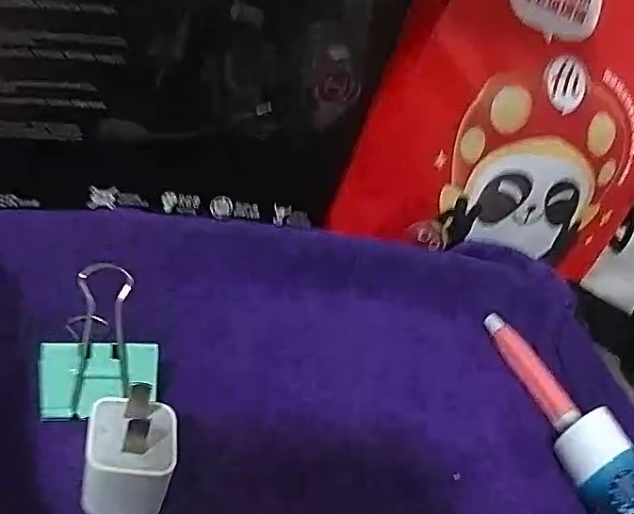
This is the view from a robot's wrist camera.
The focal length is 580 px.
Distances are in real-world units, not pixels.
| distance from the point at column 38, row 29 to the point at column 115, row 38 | 0.03 metres. |
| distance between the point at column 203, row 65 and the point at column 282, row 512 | 0.20 metres. |
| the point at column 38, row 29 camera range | 0.22 metres. |
